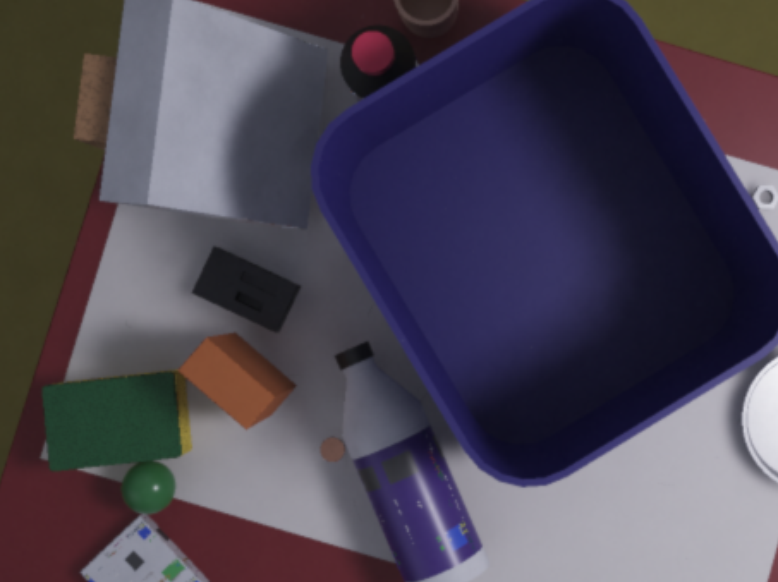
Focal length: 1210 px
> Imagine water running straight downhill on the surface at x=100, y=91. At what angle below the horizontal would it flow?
0°
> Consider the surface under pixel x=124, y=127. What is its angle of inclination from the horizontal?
31°
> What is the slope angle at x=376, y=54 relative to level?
0°
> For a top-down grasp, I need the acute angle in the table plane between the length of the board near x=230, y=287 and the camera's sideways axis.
25°
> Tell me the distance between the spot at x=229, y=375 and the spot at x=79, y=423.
15.6 cm
